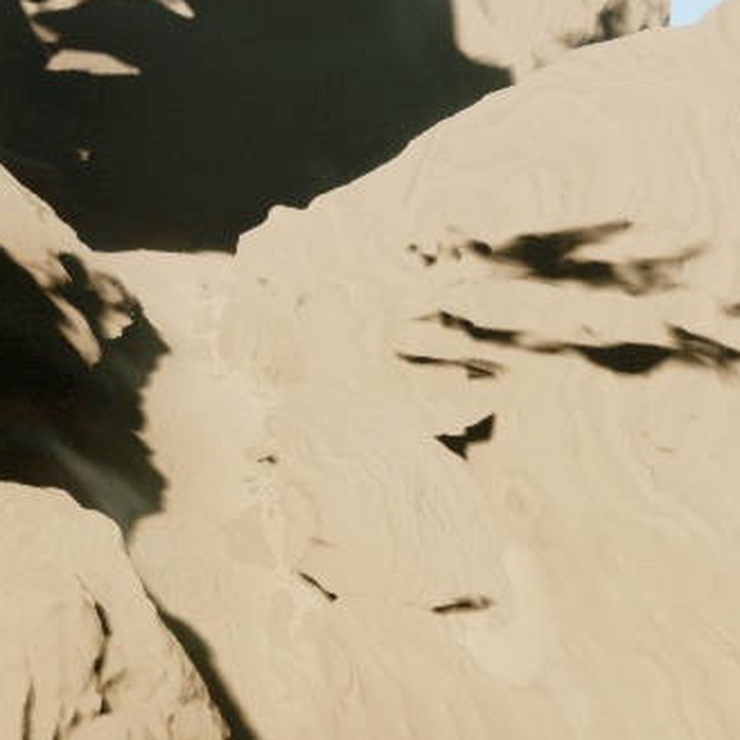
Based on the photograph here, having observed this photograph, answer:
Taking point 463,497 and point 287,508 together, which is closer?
point 287,508

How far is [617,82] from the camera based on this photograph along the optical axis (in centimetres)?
3701

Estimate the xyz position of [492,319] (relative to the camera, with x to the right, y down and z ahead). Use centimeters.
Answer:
(584, -225, 3686)

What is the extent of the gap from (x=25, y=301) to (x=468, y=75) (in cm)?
6755

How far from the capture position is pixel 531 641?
28773 mm

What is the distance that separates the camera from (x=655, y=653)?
2882 centimetres

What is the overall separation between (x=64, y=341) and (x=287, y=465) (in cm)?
1159

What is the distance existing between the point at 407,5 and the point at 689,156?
5110 cm

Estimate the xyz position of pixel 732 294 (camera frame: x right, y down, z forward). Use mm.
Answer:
(15422, -2975, 33797)

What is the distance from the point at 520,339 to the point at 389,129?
4997 centimetres

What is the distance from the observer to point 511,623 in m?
29.3

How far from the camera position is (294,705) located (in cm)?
2597

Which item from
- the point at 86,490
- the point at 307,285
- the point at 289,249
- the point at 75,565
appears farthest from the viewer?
the point at 289,249

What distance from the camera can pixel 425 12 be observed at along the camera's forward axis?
263ft

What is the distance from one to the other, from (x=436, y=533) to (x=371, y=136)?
58.7 meters

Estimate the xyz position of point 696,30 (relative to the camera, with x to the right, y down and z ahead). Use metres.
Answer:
(16.23, -16.83, 41.39)

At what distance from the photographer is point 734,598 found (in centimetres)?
3078

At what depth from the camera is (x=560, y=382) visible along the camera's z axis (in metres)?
37.1

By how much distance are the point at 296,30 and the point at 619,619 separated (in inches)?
2285

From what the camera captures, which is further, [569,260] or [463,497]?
[569,260]

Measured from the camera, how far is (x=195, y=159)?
218 feet

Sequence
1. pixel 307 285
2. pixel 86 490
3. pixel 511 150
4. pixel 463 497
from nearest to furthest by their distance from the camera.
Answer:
pixel 86 490, pixel 463 497, pixel 511 150, pixel 307 285

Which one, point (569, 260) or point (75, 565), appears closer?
point (75, 565)
